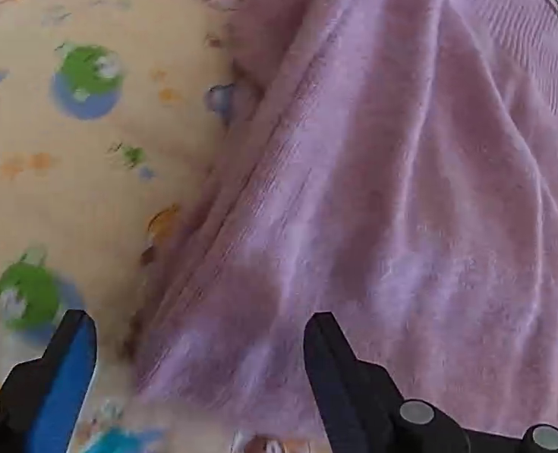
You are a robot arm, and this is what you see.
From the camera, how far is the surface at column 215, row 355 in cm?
12.7 cm.
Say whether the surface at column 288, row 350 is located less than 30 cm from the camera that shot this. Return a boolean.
True
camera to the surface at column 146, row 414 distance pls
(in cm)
12.4 cm.
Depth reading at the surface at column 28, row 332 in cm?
11.1 cm.
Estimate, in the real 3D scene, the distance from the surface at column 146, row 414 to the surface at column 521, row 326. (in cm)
15.5 cm.
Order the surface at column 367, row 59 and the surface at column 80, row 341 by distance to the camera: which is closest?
The surface at column 80, row 341.
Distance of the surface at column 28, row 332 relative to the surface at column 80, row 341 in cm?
2.5 cm.
